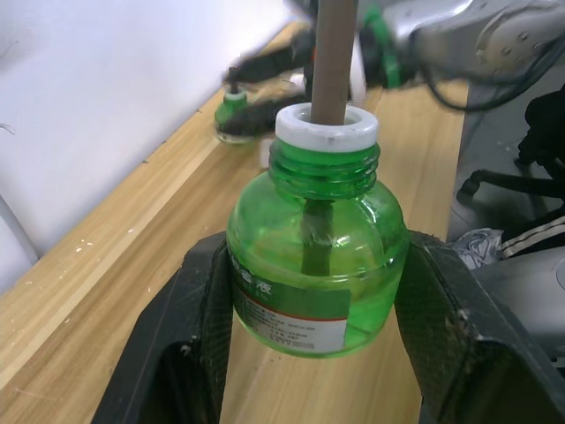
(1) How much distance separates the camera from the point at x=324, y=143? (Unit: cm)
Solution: 6.4 cm
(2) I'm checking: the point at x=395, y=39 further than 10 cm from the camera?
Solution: Yes
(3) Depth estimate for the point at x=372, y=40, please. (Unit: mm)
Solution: 245 mm
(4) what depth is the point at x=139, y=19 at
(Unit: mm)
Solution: 289 mm
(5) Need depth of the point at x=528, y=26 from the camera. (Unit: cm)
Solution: 21.5 cm
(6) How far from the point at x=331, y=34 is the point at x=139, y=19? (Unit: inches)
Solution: 11.4 in
